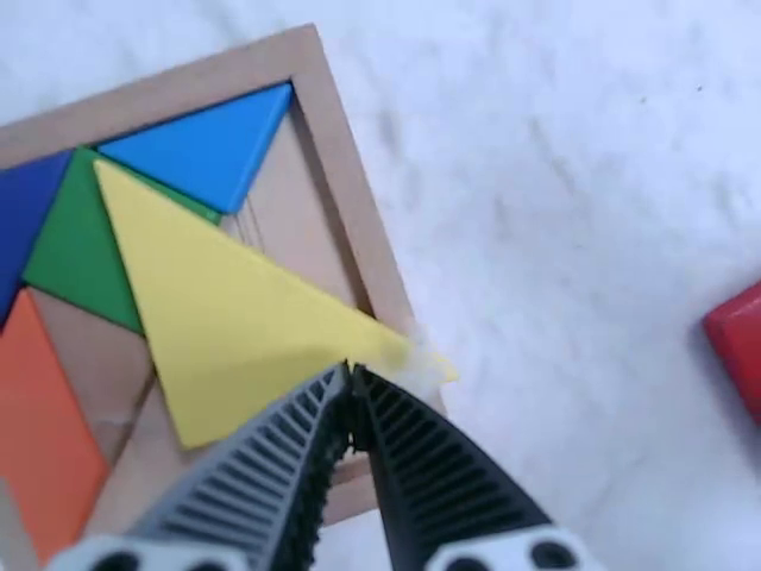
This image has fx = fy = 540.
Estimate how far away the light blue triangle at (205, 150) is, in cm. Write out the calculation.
Real span ≈ 2.5 cm
Edges: (193, 114), (226, 213)
Span in pixels = sqrt((226 - 193)^2 + (213 - 114)^2) = 104 px
Distance = focal length * real span / span in pixels = 540 * 2.5 / 104 = 13.0 cm
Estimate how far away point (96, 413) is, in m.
0.138
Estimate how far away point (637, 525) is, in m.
0.154
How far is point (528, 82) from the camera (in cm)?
14.0
